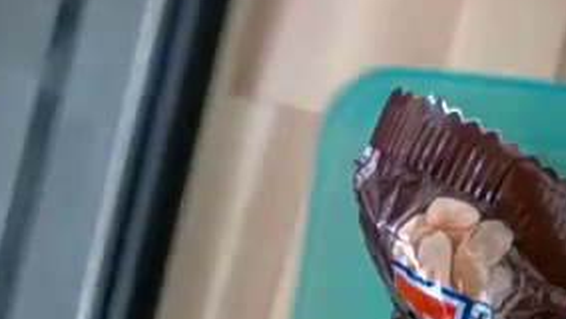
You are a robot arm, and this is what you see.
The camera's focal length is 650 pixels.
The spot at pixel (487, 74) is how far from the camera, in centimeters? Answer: 22
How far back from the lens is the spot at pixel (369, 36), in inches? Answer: 10
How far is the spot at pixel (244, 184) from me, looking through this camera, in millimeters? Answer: 263
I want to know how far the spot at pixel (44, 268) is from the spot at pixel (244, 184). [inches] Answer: 55
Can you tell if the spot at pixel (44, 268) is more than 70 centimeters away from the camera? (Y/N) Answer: Y
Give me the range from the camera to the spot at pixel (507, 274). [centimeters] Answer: 8
